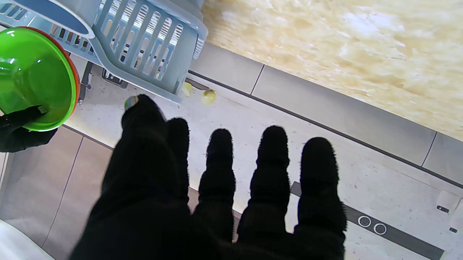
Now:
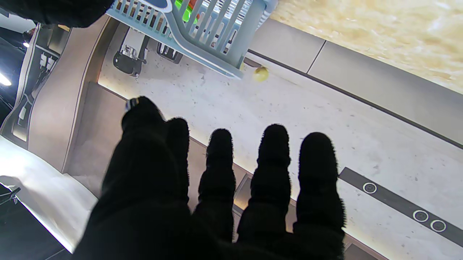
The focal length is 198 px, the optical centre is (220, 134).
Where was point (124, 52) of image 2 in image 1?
hidden
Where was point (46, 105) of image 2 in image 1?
out of view
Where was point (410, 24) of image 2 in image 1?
[324, 50]
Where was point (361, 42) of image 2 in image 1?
[292, 65]
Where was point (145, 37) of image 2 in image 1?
[88, 61]
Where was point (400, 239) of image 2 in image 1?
[350, 246]
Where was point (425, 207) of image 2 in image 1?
[367, 212]
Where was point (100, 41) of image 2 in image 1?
hidden
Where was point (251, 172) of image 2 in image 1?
hidden
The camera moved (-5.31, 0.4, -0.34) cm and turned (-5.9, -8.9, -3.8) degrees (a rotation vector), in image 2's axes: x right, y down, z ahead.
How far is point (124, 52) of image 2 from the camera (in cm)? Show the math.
Same point in image 1: hidden, so can't triangulate
Depth by eye ≈ 70.1 cm
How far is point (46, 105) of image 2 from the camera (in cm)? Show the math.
Same point in image 1: out of view, so can't triangulate
Depth by eye ≈ 85.5 cm
